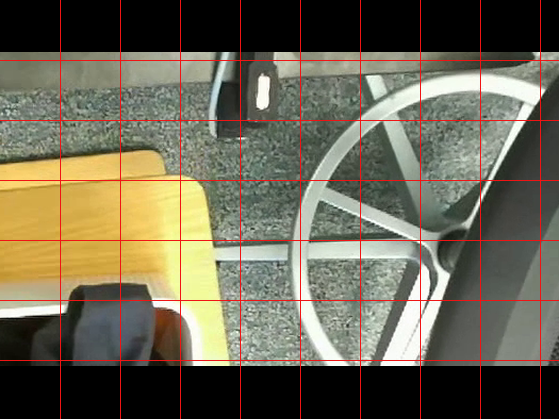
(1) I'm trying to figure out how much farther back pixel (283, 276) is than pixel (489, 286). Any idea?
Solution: 2.4 feet.
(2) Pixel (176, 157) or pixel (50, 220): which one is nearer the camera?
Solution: Pixel (50, 220).
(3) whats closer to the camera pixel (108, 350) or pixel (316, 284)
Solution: Pixel (108, 350).
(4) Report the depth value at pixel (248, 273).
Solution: 4.5 feet.
